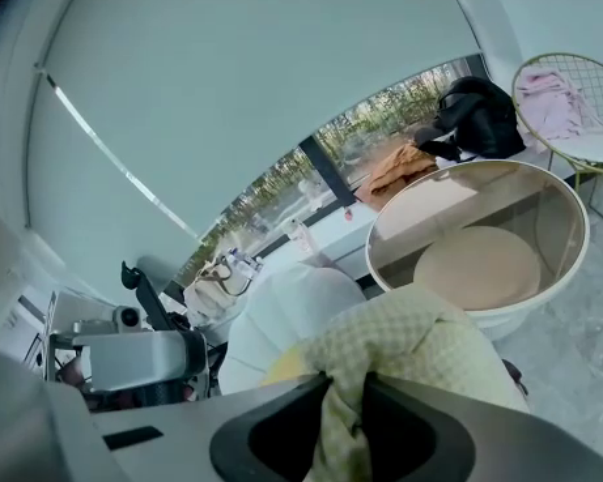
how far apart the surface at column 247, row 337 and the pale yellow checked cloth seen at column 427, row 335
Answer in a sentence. The estimated distance from the pale yellow checked cloth seen at column 427, row 335 to the surface at column 247, row 337 is 104.7 cm.
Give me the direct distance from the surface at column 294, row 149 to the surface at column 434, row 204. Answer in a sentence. The actual distance between the surface at column 294, row 149 and the surface at column 434, row 204 is close to 76.6 cm.
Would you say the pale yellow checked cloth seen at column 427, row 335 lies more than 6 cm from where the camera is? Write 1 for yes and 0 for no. 1
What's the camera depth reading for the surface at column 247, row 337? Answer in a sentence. The surface at column 247, row 337 appears at a camera distance of 96.1 cm.
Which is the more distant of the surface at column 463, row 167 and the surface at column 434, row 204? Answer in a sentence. Of the surface at column 463, row 167 and the surface at column 434, row 204, the one sitting further away is the surface at column 434, row 204.
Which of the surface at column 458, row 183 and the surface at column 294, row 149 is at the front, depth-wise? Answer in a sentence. Out of the surface at column 458, row 183 and the surface at column 294, row 149, closest to the camera is the surface at column 458, row 183.
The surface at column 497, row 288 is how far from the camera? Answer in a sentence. The surface at column 497, row 288 sits 41.6 cm from the camera.
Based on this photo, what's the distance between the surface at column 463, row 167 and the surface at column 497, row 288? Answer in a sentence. The 3D distance between the surface at column 463, row 167 and the surface at column 497, row 288 comes to 46.6 cm.
